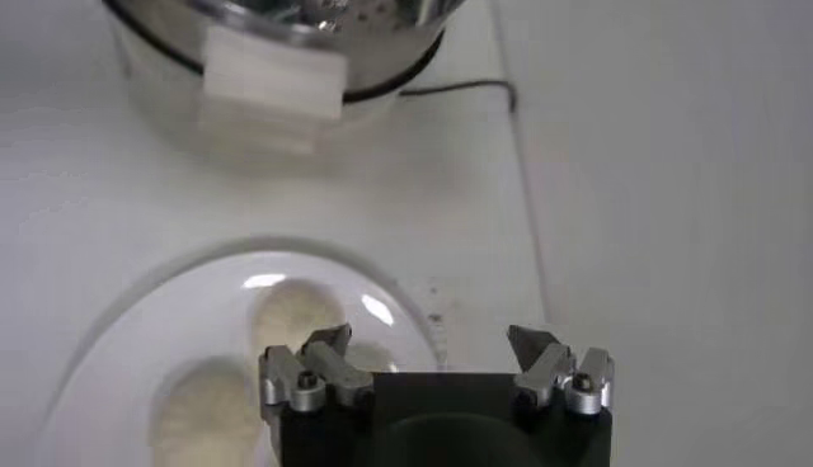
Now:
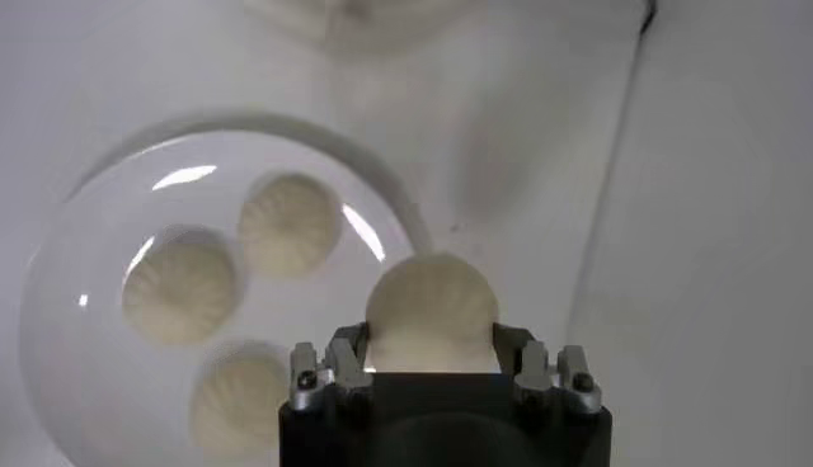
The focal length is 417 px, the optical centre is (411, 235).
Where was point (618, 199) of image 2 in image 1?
[606, 151]
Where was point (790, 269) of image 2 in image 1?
[794, 119]
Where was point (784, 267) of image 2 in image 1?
[787, 120]
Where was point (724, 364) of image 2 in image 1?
[784, 224]
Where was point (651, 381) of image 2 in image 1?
[723, 280]
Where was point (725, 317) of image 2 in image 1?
[761, 187]
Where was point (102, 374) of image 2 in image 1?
out of view
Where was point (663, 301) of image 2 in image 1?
[695, 207]
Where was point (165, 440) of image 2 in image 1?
out of view
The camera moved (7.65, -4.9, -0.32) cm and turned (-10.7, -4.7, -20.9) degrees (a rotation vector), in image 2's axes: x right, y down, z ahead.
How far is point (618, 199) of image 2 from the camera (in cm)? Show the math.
Same point in image 1: (606, 151)
Lens distortion: small
Corrected for the turn = (606, 151) rotated by (10.7, 4.7, 20.9) degrees = (692, 152)
Parallax in x = 692 - 618 = 74 px
Pixels from centre = 692 - 411 = 281 px
Depth = (focal length * move right - pixels from centre * move ahead) / parallax = (417 * 7.65 - 281 * (-0.32)) / 74 = (3190.05 - (-89.92)) / 74 = 3279.97 / 74 = 44.3 cm
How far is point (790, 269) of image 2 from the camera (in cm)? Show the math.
Same point in image 1: (794, 119)
Lens distortion: small
Corrected for the turn = (794, 119) rotated by (10.7, 4.7, 20.9) degrees = (914, 193)
Parallax in x = 914 - 790 = 124 px
Pixels from centre = 914 - 411 = 503 px
Depth = (focal length * move right - pixels from centre * move ahead) / parallax = (417 * 7.65 - 503 * (-0.32)) / 124 = (3190.05 - (-160.96)) / 124 = 3351.01 / 124 = 27.0 cm
